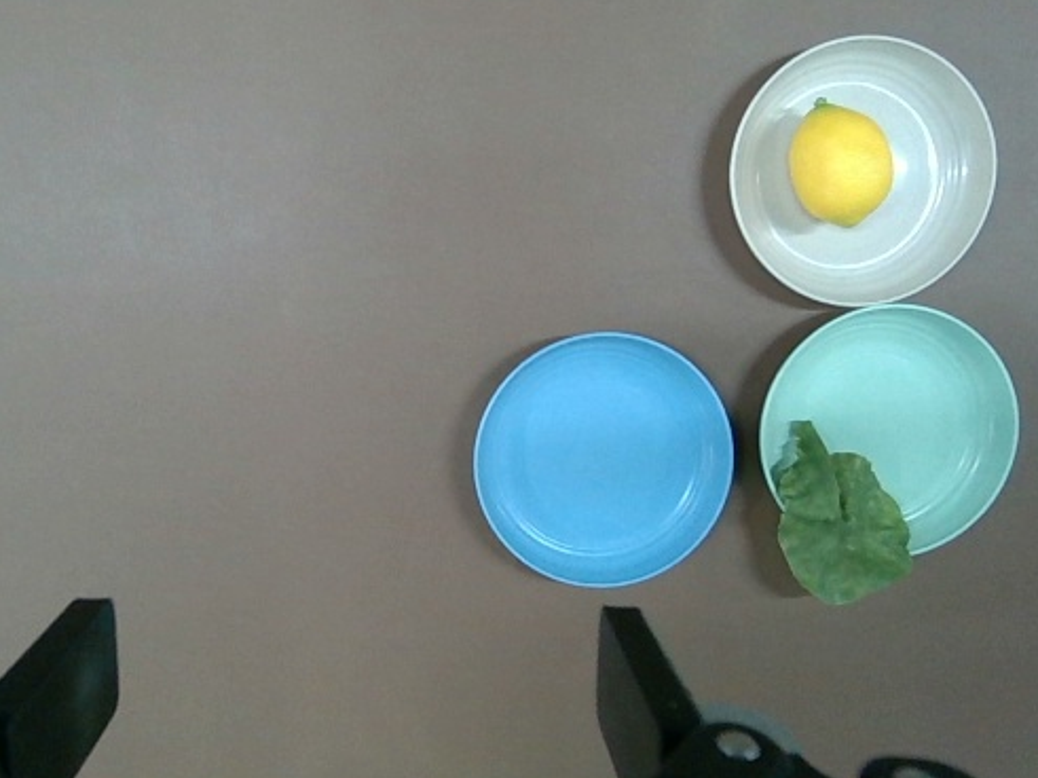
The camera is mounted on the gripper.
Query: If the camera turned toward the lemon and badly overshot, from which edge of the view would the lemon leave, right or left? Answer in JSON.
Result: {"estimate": "left"}
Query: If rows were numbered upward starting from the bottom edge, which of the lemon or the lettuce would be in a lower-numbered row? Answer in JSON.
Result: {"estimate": "the lettuce"}
